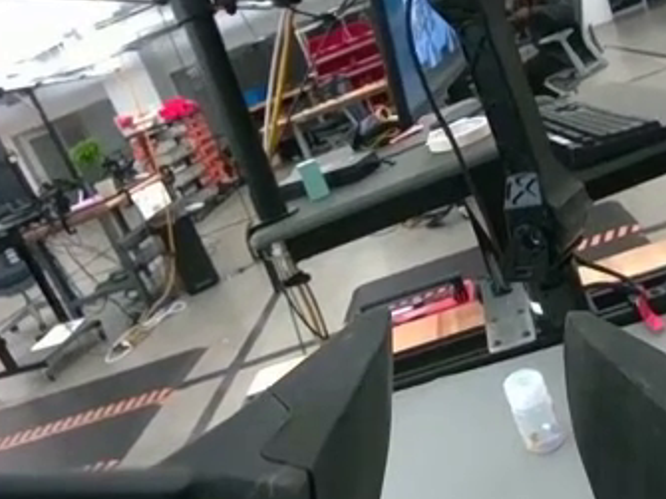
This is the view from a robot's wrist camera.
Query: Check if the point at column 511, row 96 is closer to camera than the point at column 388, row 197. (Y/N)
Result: Y
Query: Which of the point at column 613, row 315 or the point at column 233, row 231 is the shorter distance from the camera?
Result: The point at column 613, row 315
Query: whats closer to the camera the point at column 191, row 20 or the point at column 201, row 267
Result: The point at column 191, row 20
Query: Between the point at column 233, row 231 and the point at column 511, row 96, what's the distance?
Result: 447.3 centimetres
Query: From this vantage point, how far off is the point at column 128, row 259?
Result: 447.7 centimetres
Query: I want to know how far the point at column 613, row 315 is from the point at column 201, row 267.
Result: 402.3 centimetres
